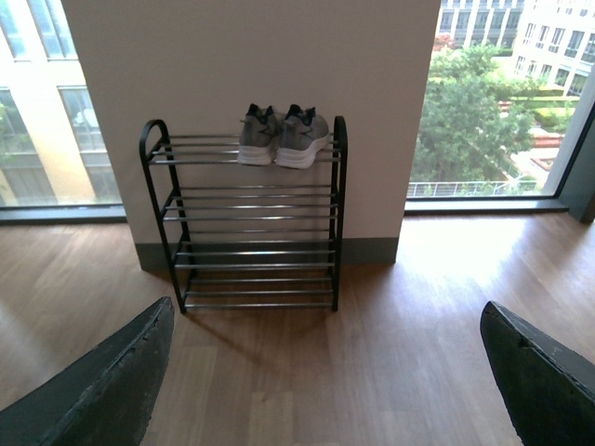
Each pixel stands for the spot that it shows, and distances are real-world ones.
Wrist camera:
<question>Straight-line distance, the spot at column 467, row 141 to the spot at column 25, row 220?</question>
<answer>1.91 meters</answer>
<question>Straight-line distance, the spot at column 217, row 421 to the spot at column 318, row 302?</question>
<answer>0.45 meters</answer>
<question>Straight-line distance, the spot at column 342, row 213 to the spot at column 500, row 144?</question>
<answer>1.02 meters</answer>
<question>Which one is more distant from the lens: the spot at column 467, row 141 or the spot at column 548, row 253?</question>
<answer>the spot at column 467, row 141</answer>
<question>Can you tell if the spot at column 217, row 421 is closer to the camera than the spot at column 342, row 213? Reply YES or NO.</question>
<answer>YES</answer>
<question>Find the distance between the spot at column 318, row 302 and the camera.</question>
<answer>1.14 meters</answer>
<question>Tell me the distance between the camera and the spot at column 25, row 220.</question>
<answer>1.55 meters</answer>
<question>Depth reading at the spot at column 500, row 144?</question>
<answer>1.59 meters</answer>
